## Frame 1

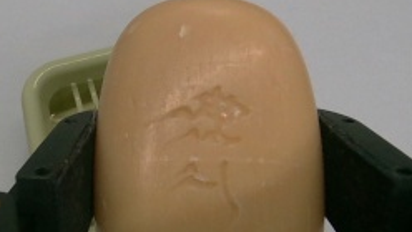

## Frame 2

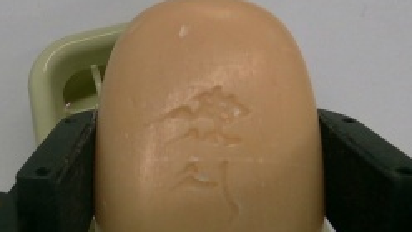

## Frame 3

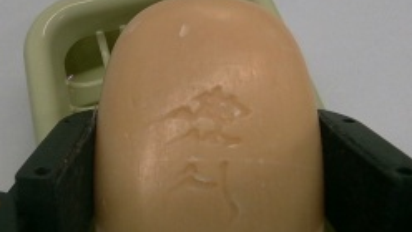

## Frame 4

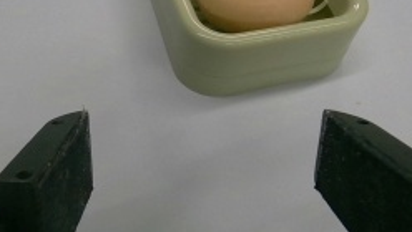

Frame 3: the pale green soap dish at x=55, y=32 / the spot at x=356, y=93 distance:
11.7 cm
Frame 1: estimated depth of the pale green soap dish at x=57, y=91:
17.8 cm
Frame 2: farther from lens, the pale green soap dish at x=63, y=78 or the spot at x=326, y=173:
The pale green soap dish at x=63, y=78
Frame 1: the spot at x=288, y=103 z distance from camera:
8.2 cm
